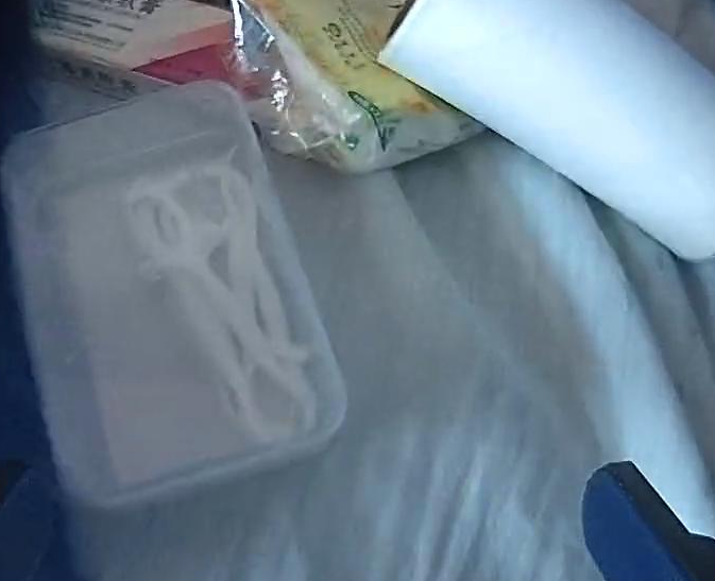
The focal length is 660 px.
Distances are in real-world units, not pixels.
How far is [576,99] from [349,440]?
90 mm

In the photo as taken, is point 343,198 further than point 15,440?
Yes

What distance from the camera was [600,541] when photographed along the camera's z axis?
102 mm

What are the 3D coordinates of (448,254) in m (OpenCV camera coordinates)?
(0.021, -0.008, 0.151)

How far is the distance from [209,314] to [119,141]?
4.8 centimetres

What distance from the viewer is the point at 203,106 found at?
0.491 feet

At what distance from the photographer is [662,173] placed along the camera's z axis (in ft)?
0.464

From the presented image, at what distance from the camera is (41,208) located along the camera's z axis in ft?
0.461

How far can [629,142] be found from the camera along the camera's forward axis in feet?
0.457

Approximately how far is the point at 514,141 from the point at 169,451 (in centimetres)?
10.6

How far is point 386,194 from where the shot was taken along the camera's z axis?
0.153m

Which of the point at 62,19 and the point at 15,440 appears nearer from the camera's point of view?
the point at 15,440

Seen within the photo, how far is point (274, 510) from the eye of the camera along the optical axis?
0.429 ft

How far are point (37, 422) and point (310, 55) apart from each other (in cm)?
10.2

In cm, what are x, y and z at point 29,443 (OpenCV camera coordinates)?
(-7.0, 3.3, 12.5)

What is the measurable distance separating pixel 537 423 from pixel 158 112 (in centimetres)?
11.5

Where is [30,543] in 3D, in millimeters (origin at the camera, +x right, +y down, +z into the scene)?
(-54, 43, 94)

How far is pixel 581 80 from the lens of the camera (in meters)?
0.135

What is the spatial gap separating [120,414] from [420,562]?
71mm

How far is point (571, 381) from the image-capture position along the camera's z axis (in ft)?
0.483
